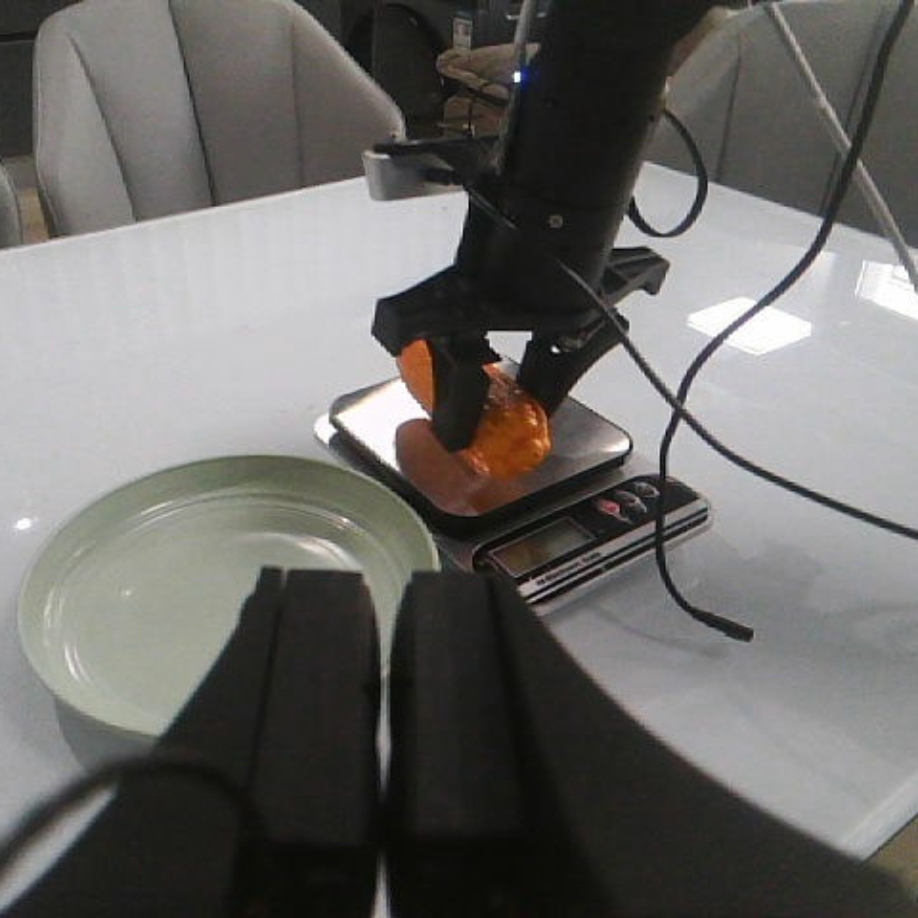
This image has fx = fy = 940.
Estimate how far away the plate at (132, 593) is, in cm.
44.6
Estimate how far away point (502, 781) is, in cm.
7.9
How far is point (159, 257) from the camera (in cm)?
85.5
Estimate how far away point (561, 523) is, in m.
0.489
